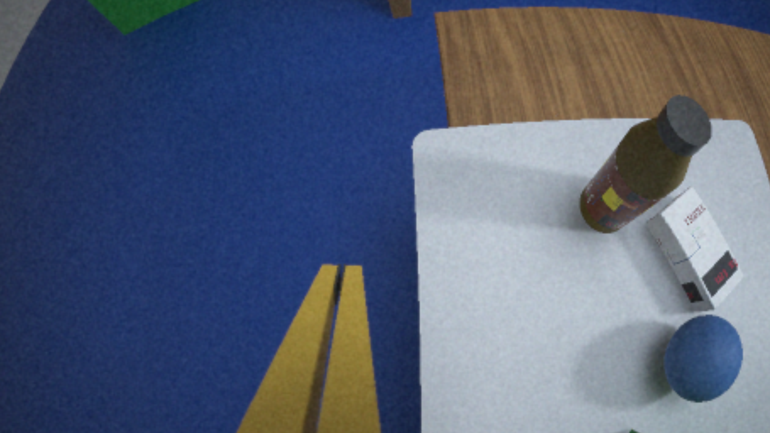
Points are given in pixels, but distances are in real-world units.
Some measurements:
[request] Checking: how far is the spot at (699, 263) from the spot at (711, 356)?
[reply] 0.078 m.
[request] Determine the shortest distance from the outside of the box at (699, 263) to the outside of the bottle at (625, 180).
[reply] 0.018 m.
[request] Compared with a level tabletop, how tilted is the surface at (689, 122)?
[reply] 0°.
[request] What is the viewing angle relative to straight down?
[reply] 20°.
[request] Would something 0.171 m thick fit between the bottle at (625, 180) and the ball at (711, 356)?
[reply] No.
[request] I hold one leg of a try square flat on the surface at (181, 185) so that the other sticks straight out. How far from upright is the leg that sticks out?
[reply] 0°.
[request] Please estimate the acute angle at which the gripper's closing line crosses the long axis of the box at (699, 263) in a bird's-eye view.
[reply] 62°.
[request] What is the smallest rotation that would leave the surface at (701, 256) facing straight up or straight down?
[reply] 0°.
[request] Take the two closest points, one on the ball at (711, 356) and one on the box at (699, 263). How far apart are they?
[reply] 0.006 m.
